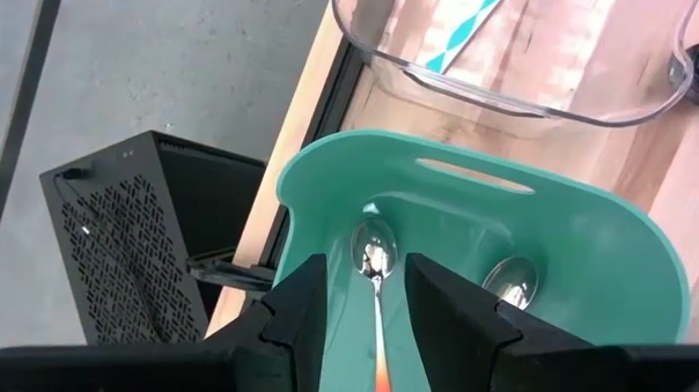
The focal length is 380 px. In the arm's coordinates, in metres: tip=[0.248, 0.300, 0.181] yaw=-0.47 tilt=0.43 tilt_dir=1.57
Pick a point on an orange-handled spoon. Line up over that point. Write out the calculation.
Orange-handled spoon: at (375, 266)
Spot straight below the gripper: (395, 240)
Error right in the image ≈ -0.014 m
Error up in the image ≈ -0.019 m
Image right, in the arm's axes = (cos(yaw), sin(yaw)) = (cos(-0.47), sin(-0.47)) = (0.892, -0.453)
Image up, in the arm's axes = (-sin(yaw), cos(yaw)) = (0.453, 0.892)
Move = error right × image right + error up × image up = -0.014 × (0.892, -0.453) + (-0.019) × (0.453, 0.892) = (-0.021, -0.011) m
Goal = tip + move = (0.248, 0.300) + (-0.021, -0.011) = (0.227, 0.289) m
Length of the move = √((-0.021)² + (-0.011)²) = 0.024 m
Already lined up (within 0.02 m)? 0.024 ≥ 0.02, so no
